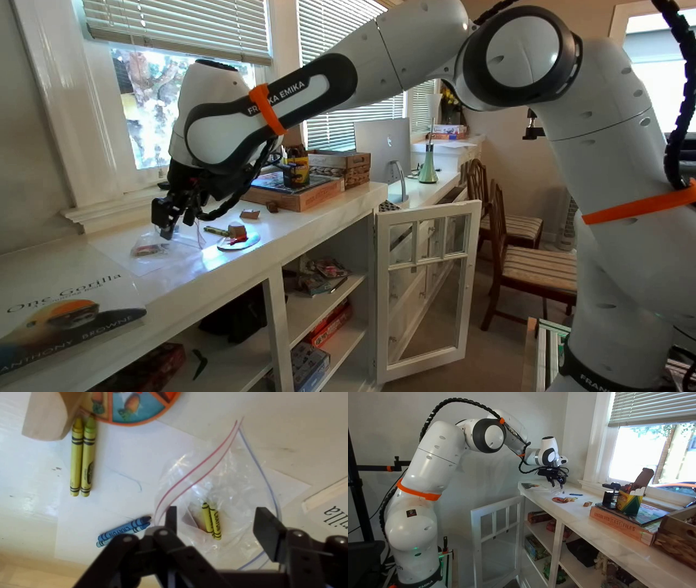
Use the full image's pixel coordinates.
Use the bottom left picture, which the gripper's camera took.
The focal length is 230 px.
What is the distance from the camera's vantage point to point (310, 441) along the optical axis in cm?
17.6

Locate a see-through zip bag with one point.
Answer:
[236, 485]

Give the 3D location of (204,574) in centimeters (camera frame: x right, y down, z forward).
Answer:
(1.1, 3.1, 8.4)

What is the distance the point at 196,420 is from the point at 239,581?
4.68 inches

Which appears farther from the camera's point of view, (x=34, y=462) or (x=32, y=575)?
(x=32, y=575)

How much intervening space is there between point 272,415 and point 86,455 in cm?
14.6

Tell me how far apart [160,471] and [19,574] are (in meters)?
0.323

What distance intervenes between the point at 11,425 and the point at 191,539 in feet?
0.710

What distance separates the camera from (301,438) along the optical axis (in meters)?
0.175

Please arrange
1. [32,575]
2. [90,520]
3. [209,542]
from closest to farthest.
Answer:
[90,520] < [209,542] < [32,575]

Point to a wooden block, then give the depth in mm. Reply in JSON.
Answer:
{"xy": [46, 414], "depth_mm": 144}

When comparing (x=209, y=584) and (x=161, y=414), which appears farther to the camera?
(x=161, y=414)

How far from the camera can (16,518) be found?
27.5 cm

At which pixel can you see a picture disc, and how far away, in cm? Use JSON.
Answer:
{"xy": [140, 409], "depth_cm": 16.1}

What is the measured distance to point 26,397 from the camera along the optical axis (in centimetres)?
16.4

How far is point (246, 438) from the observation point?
17.8 cm

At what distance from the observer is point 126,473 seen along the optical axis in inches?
8.32

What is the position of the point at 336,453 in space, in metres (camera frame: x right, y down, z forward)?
(0.130, -0.029, 0.183)

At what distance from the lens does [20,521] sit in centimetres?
28.0

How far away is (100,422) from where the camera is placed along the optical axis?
0.175m
